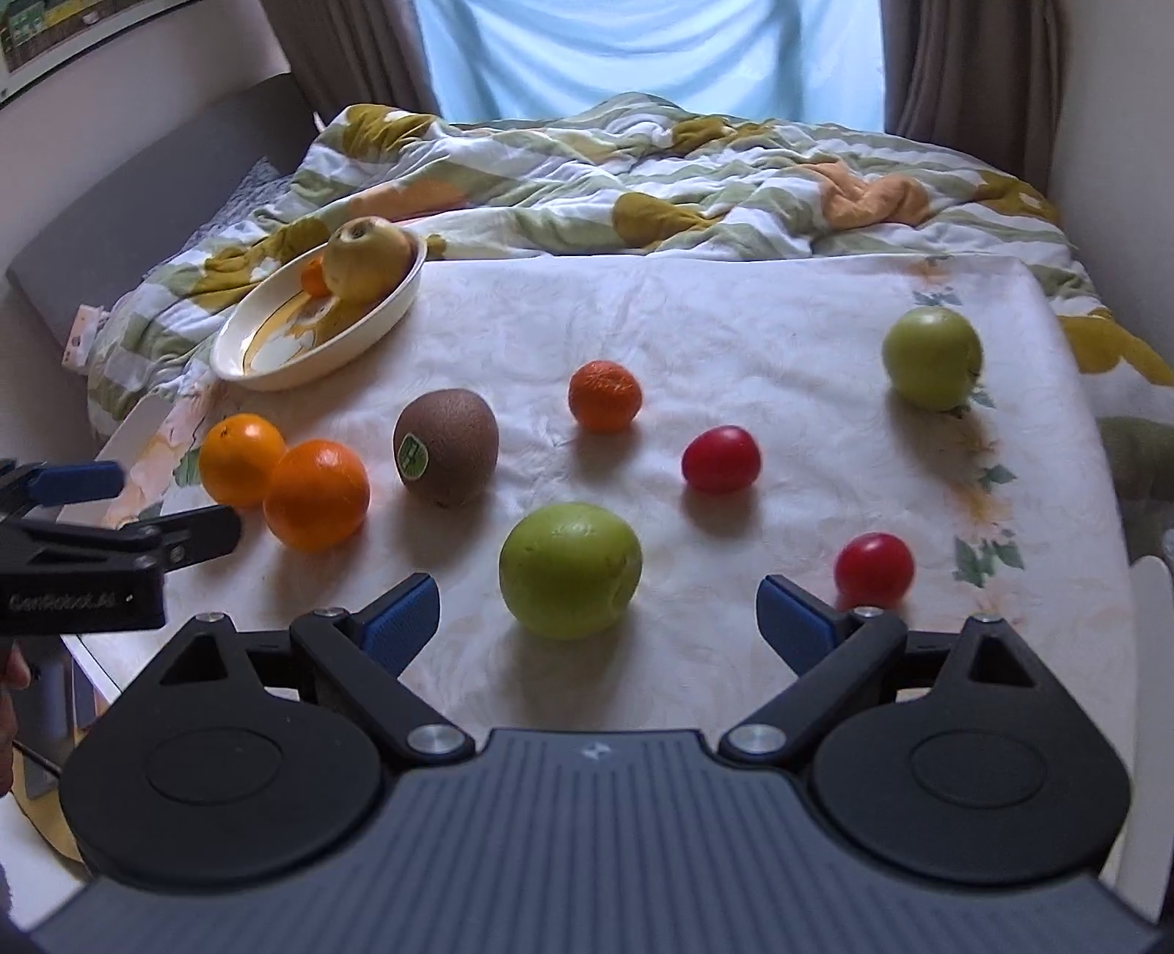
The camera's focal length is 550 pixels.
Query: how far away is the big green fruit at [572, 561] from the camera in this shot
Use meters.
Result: 0.177 meters
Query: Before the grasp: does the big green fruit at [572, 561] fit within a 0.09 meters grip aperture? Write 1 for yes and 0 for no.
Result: 1
